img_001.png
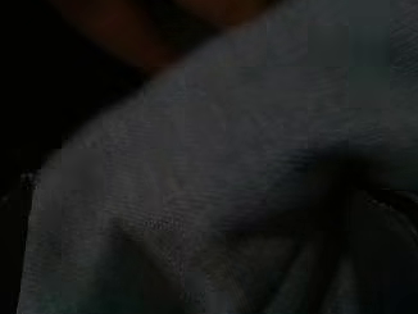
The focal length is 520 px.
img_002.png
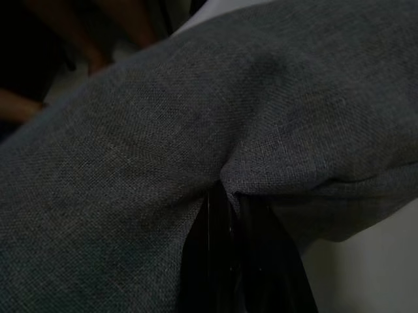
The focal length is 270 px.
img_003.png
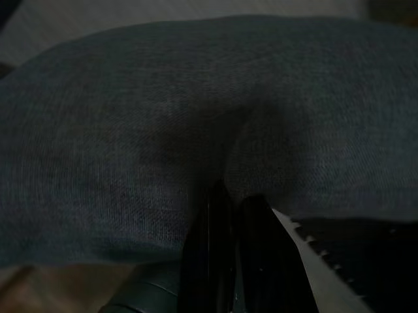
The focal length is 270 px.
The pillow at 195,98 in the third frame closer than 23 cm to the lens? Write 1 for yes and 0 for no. 1
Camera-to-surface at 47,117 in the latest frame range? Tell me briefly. I'd estimate 9.7 cm.
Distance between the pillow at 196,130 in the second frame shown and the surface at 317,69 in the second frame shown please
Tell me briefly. ~4.4 cm
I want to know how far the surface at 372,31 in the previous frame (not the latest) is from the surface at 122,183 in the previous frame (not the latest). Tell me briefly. Estimated: 9.9 cm.
